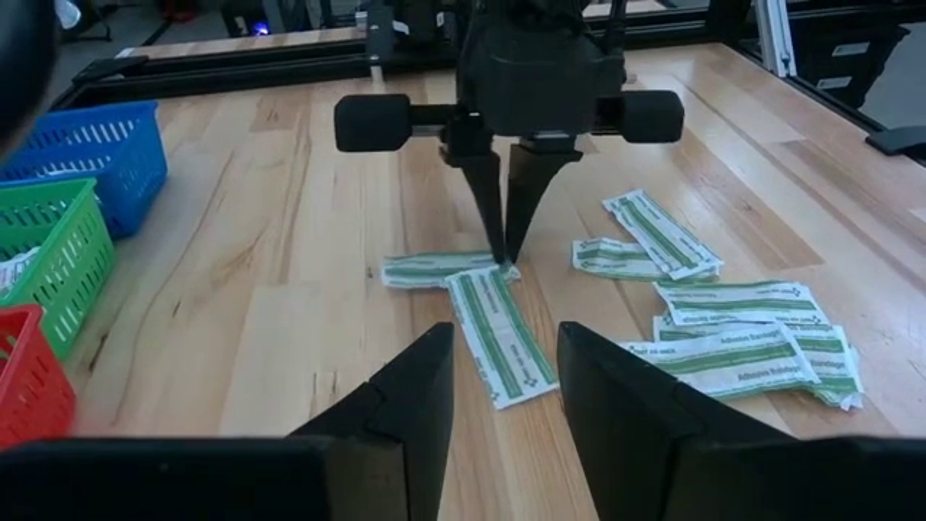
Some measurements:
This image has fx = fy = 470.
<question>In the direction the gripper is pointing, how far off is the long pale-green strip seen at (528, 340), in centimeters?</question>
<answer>12.6 centimeters</answer>
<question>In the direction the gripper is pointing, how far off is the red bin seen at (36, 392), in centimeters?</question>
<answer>7.3 centimeters</answer>
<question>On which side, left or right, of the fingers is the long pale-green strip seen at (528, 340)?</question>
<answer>right</answer>
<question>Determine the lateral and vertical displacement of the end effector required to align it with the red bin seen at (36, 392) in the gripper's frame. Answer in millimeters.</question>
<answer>197 millimeters left, 66 millimeters down</answer>
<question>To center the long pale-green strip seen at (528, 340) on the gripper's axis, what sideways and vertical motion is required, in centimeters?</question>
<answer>2.3 centimeters right, 6.9 centimeters down</answer>
